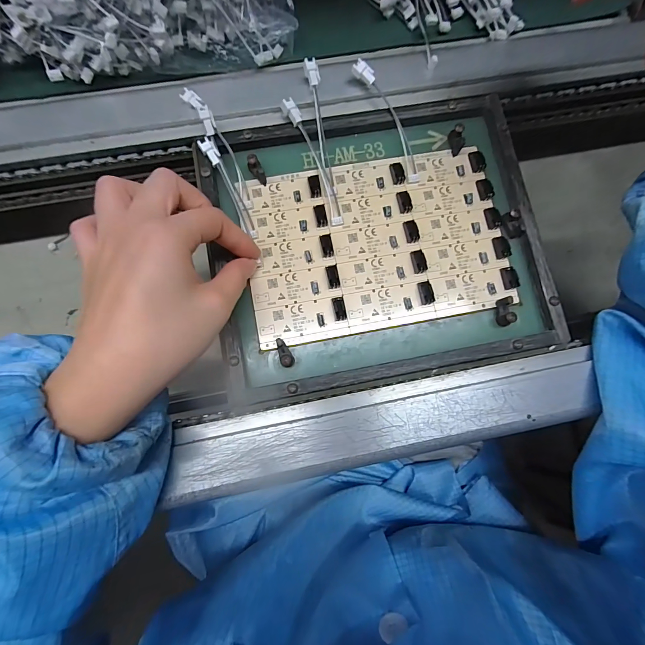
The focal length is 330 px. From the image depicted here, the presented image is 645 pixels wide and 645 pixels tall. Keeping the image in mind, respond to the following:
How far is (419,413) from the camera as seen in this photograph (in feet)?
0.741

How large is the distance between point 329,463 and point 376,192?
0.201 meters

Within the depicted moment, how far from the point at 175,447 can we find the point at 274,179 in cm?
20.5

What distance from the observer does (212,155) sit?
243 millimetres

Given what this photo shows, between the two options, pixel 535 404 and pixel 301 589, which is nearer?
pixel 535 404

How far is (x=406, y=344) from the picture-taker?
0.243 m

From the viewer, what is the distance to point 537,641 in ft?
0.695

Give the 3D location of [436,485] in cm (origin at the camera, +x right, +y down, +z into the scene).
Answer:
(13.6, 19.5, 40.0)

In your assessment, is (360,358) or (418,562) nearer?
(360,358)

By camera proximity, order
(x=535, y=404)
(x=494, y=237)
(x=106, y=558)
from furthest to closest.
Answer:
(x=494, y=237) > (x=535, y=404) > (x=106, y=558)

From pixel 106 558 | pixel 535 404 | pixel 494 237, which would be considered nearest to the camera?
pixel 106 558

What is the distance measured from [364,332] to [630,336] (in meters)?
0.188

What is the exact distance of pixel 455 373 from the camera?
9.32 inches

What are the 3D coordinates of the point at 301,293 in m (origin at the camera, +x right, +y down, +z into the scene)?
(-0.015, -0.021, 0.246)

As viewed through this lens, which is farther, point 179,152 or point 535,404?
point 179,152

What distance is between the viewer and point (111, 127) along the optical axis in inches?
10.03

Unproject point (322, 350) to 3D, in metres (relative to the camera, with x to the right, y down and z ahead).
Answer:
(0.000, 0.020, 0.239)

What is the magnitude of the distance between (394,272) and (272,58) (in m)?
0.198

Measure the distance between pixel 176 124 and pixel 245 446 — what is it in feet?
0.796

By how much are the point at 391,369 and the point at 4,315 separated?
38.8 cm

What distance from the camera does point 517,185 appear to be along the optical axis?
0.252m

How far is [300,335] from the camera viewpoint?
0.791ft

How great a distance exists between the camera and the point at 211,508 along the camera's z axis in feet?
1.237
